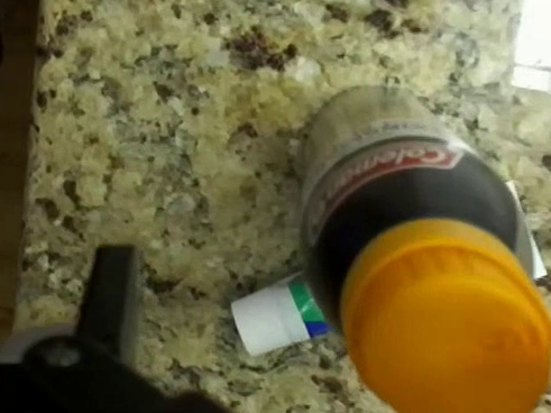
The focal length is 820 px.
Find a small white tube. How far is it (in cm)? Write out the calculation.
Pixel: (277, 315)
Opposite edges: (265, 287), (291, 345)
Size in pixels = sqrt((291 - 265)^2 + (345 - 287)^2) = 64 px
Actual size ≈ 2.4 cm
Depth = focal length * actual size / size in pixels = 820 * 2.4 / 64 = 30.8 cm
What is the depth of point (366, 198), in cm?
16.5
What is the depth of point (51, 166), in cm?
34.2
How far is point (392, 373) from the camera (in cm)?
13.1
